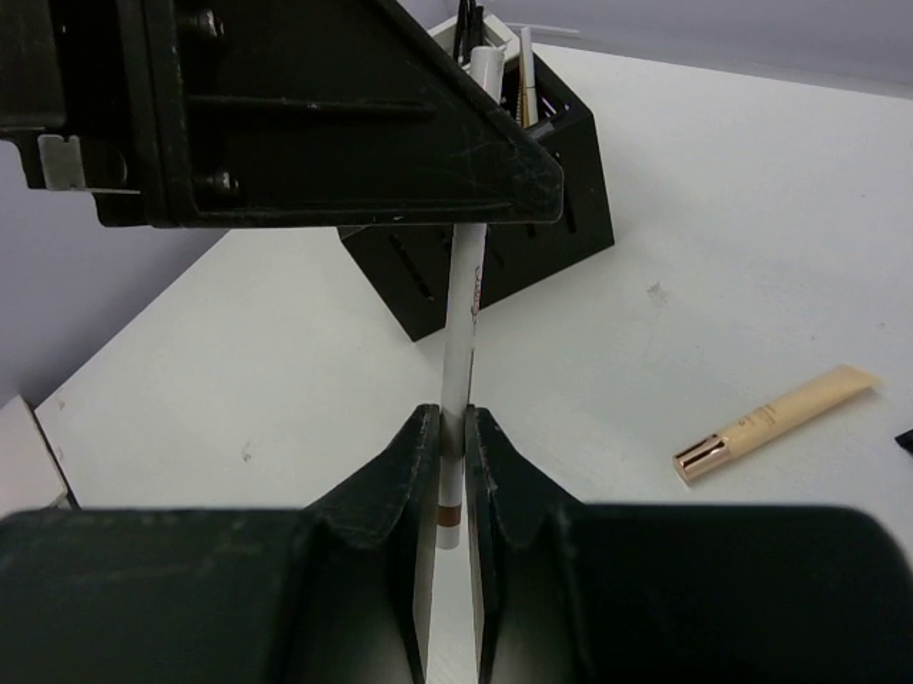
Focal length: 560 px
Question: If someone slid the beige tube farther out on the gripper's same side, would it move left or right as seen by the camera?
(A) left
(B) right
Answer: (B) right

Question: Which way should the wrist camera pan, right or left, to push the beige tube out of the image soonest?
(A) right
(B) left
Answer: (B) left

